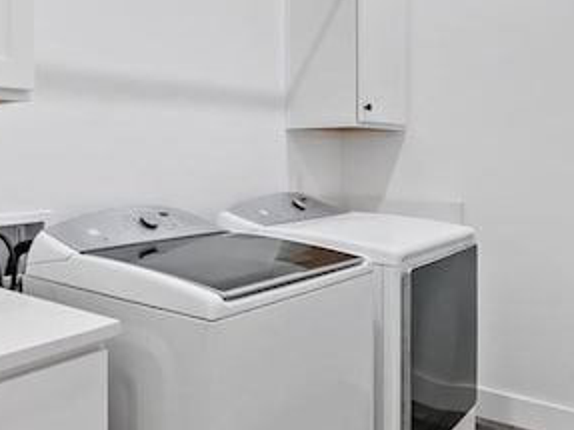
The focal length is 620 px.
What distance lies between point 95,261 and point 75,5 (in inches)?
31.7

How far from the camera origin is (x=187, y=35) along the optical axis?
2193 mm

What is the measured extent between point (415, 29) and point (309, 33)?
66 cm

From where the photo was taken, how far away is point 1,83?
1201 mm

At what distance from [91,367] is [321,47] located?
1.92m

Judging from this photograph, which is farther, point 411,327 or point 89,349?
point 411,327

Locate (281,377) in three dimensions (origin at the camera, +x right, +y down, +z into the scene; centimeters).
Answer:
(-2, 37, 147)

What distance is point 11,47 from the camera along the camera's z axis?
1216mm

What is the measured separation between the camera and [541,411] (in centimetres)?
298

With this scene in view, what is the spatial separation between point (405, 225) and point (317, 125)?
629 mm

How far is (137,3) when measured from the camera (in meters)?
1.96

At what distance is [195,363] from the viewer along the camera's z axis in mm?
1294

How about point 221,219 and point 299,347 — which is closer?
point 299,347

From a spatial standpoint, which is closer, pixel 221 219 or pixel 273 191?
pixel 221 219

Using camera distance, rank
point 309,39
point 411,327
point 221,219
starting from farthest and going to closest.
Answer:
1. point 309,39
2. point 221,219
3. point 411,327

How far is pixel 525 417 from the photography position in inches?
119

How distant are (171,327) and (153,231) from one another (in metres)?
0.59

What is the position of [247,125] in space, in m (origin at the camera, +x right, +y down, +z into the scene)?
(-0.17, -0.38, 2.55)

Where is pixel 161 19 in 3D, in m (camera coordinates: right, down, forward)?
(-0.44, -0.69, 2.07)

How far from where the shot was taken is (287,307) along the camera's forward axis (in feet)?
4.83

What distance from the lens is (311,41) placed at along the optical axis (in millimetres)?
2714

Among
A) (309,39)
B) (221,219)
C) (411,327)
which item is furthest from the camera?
(309,39)

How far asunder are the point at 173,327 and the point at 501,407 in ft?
7.23
